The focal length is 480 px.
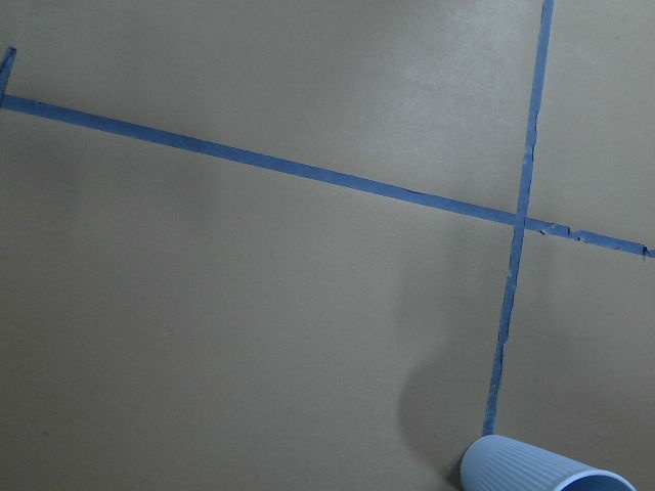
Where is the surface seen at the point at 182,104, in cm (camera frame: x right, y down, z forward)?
(-10.6, -10.5, 34.8)

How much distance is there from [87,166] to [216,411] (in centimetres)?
19.6

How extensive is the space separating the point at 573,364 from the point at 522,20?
30.0 centimetres

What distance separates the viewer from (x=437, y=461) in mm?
376

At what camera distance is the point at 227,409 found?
34.4 cm

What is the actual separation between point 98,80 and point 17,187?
9.3cm

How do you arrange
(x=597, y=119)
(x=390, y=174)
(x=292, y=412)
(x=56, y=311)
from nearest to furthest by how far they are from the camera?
(x=56, y=311) → (x=292, y=412) → (x=390, y=174) → (x=597, y=119)

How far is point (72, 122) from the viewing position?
0.332 m

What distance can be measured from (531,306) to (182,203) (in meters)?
0.294

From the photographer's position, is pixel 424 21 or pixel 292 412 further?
pixel 424 21

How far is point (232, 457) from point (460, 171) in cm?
28.3

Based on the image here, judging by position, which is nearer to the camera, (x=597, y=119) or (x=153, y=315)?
(x=153, y=315)

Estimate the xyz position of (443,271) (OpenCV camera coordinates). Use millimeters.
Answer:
(94, 19, 385)

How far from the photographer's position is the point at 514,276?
39.9 cm

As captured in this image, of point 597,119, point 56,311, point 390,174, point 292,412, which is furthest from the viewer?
point 597,119

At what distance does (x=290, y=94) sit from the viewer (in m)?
0.366

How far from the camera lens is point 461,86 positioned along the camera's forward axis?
15.64 inches

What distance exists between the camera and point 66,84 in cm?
33.2

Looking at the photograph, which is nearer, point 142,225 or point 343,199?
point 142,225

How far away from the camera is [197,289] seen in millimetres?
344

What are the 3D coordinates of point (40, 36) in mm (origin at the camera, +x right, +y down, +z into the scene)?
(-200, -148, 330)

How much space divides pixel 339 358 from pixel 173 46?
263 millimetres

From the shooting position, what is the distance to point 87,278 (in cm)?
32.9
